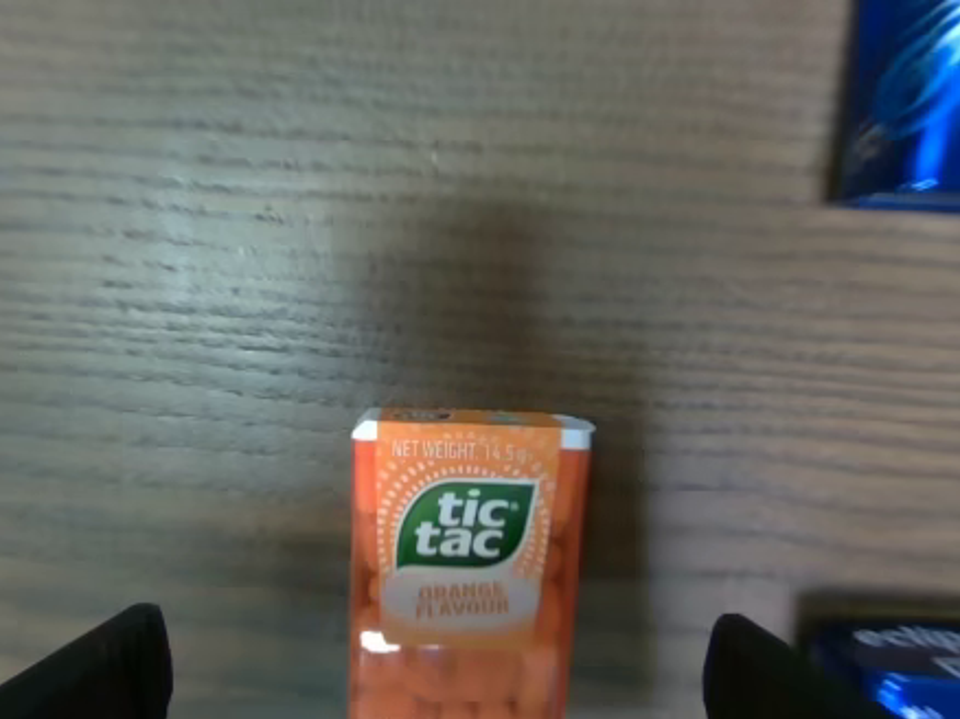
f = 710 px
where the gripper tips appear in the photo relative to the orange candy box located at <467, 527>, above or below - below
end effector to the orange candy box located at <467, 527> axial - 0.8 inches
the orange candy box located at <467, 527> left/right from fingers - 0.2 inches right
